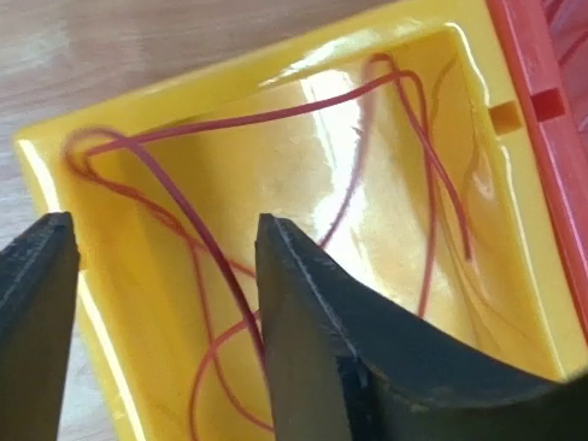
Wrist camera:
Q1. How far from the camera would you say point (256, 431) is? Tell me briefly.
A1. 0.288 m, roughly.

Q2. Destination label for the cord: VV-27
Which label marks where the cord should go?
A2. The cord should go to the place labelled VV-27.

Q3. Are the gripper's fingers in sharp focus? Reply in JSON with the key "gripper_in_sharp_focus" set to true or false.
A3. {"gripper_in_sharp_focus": false}

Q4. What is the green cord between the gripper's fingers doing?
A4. The cord at the gripper isn't green but a dark pinkish red, and it hangs in loops over the container.

Q5. Estimate how far from the lens the yellow bin at pixel (275, 68) is. Tell me briefly.
A5. 0.187 m or so.

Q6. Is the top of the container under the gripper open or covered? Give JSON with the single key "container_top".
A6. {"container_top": "open"}

Q7. depth of point (254, 28)
Tell me briefly.
A7. The depth is 0.260 m.

Q8. Figure out the depth difference between point (200, 137) and the closer point (439, 37)
Tell me briefly.
A8. Point (200, 137) is 0.066 m farther back.

